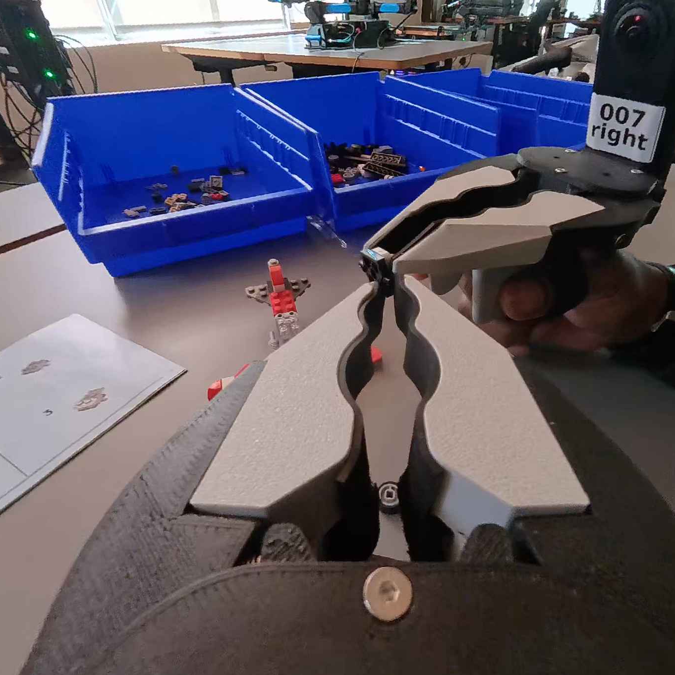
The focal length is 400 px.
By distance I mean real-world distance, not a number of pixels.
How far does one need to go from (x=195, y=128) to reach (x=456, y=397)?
612 millimetres

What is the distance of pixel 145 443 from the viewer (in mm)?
246

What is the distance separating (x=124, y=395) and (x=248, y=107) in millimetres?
395

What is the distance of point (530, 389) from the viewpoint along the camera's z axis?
0.269 feet

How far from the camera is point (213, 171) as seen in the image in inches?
23.32

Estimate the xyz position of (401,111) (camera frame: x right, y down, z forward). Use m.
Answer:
(0.100, -0.331, 0.561)

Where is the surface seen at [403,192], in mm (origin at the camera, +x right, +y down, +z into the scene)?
(74, -153, 404)

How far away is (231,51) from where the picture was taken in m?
2.02

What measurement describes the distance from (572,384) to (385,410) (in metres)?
0.12

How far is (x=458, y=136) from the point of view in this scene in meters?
0.47

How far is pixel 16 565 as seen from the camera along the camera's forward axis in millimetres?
203

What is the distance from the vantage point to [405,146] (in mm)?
577

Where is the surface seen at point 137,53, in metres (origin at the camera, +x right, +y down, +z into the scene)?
(-1.166, -1.724, 2.527)

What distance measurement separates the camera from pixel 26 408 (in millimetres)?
274

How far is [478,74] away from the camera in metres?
0.65

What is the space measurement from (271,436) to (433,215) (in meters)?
0.13
